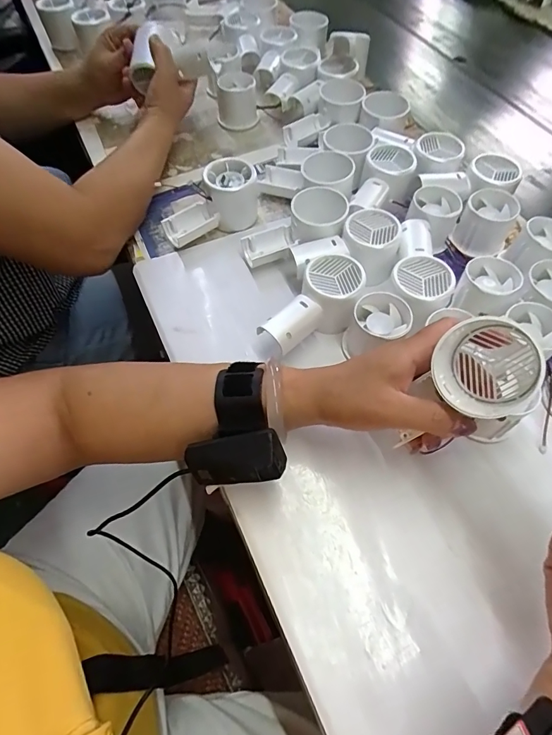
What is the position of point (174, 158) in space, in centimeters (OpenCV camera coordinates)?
(-13.2, -27.1, 53.7)

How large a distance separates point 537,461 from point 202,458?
27.6cm

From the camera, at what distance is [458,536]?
313 millimetres

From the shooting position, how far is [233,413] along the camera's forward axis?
30.1 cm

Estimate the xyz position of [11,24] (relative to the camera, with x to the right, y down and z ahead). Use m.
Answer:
(-0.528, -0.685, 0.828)

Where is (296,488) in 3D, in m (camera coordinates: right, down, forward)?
(0.017, 0.099, 0.331)

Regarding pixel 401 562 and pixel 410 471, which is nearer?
pixel 401 562

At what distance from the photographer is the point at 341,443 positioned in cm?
34.8

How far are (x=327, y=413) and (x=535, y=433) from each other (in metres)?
0.197

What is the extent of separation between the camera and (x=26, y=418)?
291 millimetres

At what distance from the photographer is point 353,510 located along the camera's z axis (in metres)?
0.325

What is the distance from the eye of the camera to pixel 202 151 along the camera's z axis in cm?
57.0

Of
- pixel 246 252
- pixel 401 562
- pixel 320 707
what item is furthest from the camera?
pixel 246 252

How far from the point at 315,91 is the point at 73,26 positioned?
0.422 m

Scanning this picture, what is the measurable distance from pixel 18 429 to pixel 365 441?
265 millimetres

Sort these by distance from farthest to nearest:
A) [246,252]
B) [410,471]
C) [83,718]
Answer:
[246,252]
[410,471]
[83,718]

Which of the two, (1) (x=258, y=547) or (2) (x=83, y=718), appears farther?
(1) (x=258, y=547)

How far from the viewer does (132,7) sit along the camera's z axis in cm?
66.5

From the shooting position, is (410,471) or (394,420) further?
(410,471)

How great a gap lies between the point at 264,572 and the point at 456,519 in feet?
0.510

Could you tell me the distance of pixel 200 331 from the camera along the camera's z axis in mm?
411

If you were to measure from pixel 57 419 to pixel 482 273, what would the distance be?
398mm

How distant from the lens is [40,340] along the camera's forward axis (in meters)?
0.572
